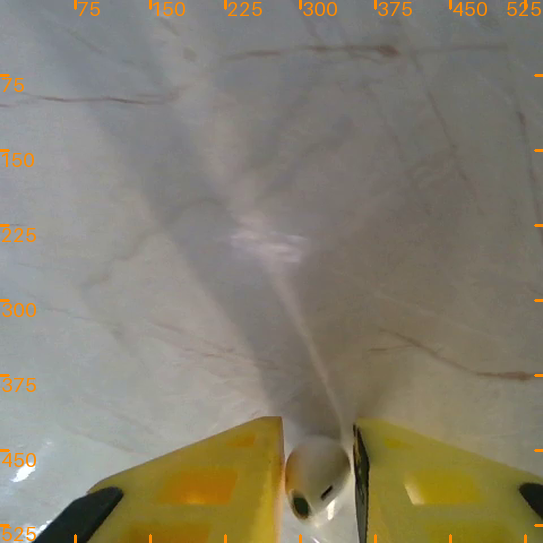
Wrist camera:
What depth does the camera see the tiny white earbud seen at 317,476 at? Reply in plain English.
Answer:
The tiny white earbud seen at 317,476 is at a depth of 9 centimetres.
